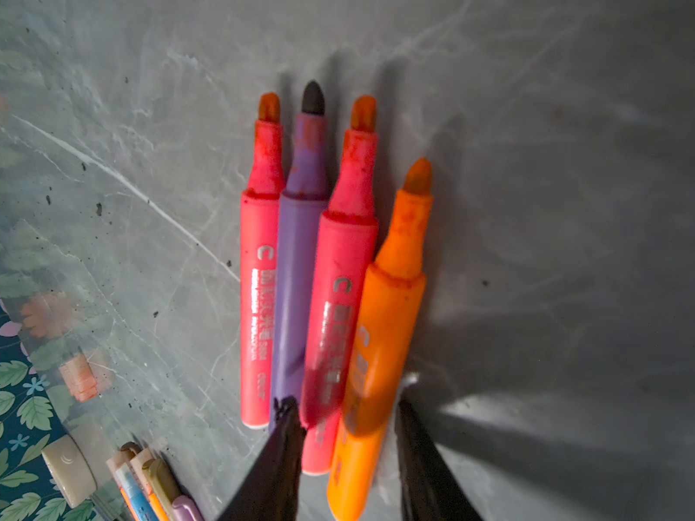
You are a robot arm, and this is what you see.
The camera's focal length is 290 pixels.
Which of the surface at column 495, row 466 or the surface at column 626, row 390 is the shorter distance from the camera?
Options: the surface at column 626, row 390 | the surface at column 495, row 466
the surface at column 626, row 390
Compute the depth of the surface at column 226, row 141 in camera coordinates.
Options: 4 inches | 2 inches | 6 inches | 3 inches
4 inches
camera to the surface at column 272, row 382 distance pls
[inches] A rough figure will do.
4 inches.
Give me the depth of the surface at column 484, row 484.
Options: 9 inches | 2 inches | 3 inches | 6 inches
3 inches
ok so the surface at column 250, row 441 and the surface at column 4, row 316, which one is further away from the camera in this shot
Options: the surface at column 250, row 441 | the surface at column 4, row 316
the surface at column 4, row 316
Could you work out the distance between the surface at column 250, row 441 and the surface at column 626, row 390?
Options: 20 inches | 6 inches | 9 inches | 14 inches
6 inches
